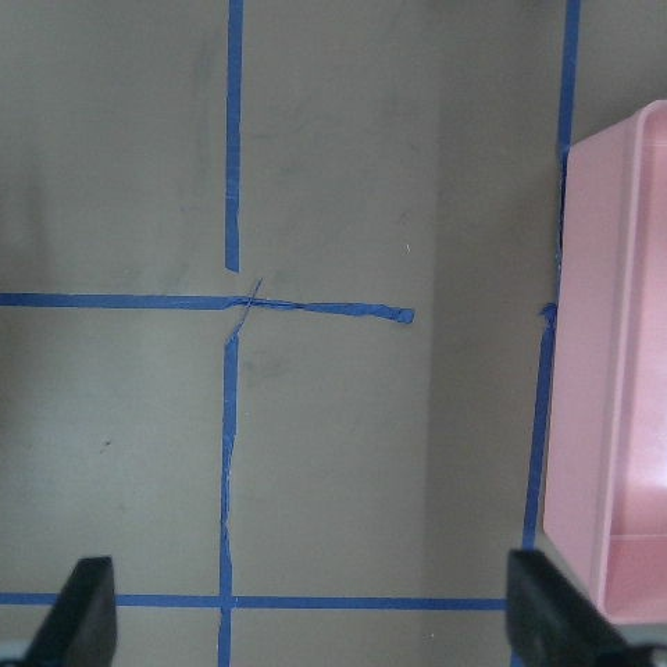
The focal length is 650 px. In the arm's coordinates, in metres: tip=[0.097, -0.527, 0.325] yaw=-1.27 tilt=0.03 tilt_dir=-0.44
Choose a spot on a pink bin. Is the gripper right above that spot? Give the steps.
Pink bin: pixel (621, 517)
Going straight down, the gripper lands at: (270, 377)
Offset right in the picture ~ 0.272 m
Offset up in the picture ~ -0.117 m
Picture right, in the arm's axes = (cos(yaw), sin(yaw)) = (cos(-1.27), sin(-1.27)) = (0.296, -0.955)
Picture up, in the arm's axes = (-sin(yaw), cos(yaw)) = (0.955, 0.296)
Move = offset right * picture right + offset up * picture up = 0.272 * (0.296, -0.955) + (-0.117) * (0.955, 0.296) = (-0.031, -0.294) m
Target = tip + move = (0.097, -0.527) + (-0.031, -0.294) = (0.066, -0.821) m
Length of the move = sqrt((-0.031)**2 + (-0.294)**2) = 0.296 m
Lined up (within 0.02 m)? 0.296 >= 0.02, so no
